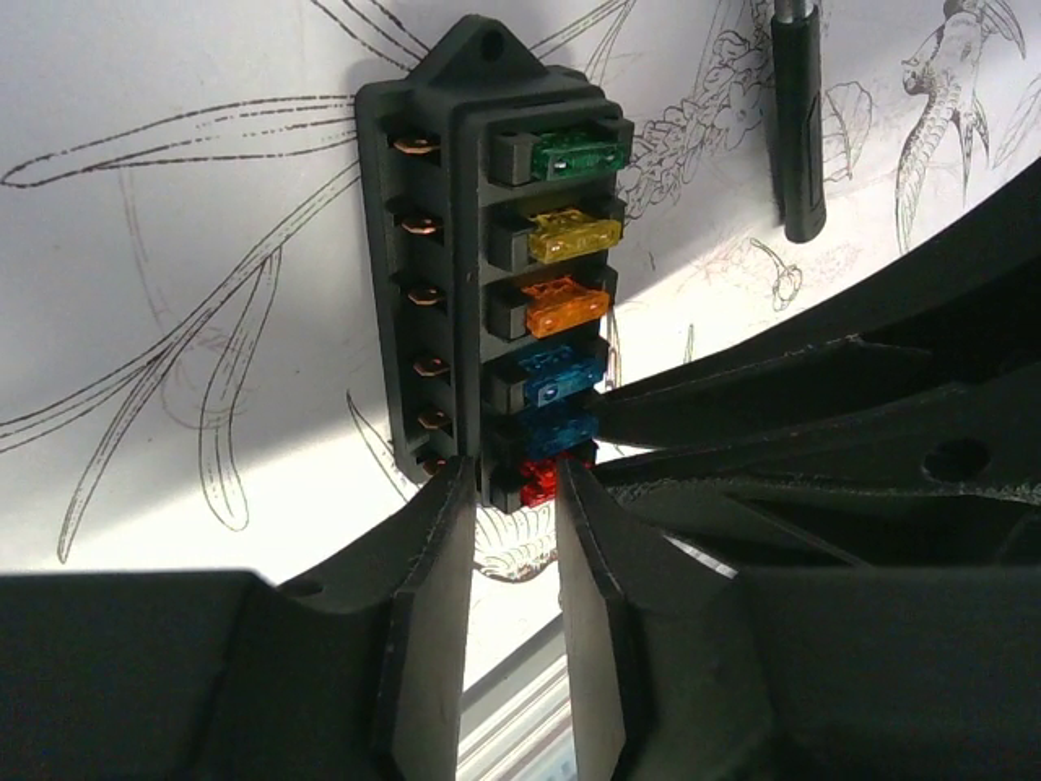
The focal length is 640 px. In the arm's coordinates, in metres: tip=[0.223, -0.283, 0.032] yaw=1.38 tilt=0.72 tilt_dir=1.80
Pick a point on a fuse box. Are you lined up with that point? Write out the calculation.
Fuse box: at (490, 277)
Where the gripper would land if lowered straight down: (494, 469)
Gap right in the image ≈ 0.001 m
Gap up in the image ≈ 0.048 m
Image right, in the arm's axes = (cos(yaw), sin(yaw)) = (cos(1.38), sin(1.38)) = (0.190, 0.982)
Image up, in the arm's axes = (-sin(yaw), cos(yaw)) = (-0.982, 0.190)
Move = gap right * image right + gap up * image up = 0.001 * (0.190, 0.982) + 0.048 * (-0.982, 0.190) = (-0.047, 0.010) m
New position = tip + move = (0.223, -0.283) + (-0.047, 0.010) = (0.176, -0.273) m
Length of the move = sqrt((-0.047)^2 + 0.010^2) = 0.048 m
Lined up (within 0.02 m)? 0.048 >= 0.02, so no
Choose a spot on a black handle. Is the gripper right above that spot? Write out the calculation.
Black handle: at (796, 114)
Where the gripper would land if lowered straight down: (494, 469)
Gap right in the image ≈ 0.125 m
Gap up in the image ≈ 0.061 m
Image right, in the arm's axes = (cos(yaw), sin(yaw)) = (cos(1.38), sin(1.38)) = (0.190, 0.982)
Image up, in the arm's axes = (-sin(yaw), cos(yaw)) = (-0.982, 0.190)
Move = gap right * image right + gap up * image up = 0.125 * (0.190, 0.982) + 0.061 * (-0.982, 0.190) = (-0.036, 0.134) m
New position = tip + move = (0.223, -0.283) + (-0.036, 0.134) = (0.187, -0.149) m
Length of the move = sqrt((-0.036)^2 + 0.134^2) = 0.139 m
Lined up (within 0.02 m)? 0.139 >= 0.02, so no
